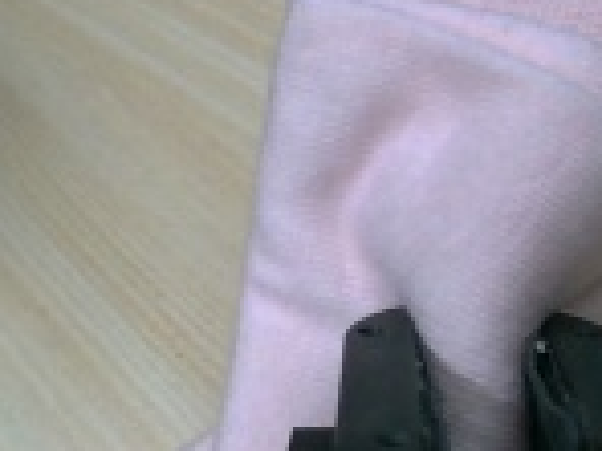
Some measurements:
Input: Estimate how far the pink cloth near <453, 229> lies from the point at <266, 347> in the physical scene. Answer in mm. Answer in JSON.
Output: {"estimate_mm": 28}
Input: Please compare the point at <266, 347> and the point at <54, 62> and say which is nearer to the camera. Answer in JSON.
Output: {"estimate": "point at <266, 347>"}
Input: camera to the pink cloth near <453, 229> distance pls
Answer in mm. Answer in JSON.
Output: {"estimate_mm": 87}
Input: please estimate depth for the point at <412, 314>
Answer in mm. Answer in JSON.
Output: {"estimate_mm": 91}
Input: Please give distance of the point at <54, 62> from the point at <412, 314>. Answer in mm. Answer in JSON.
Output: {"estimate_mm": 170}
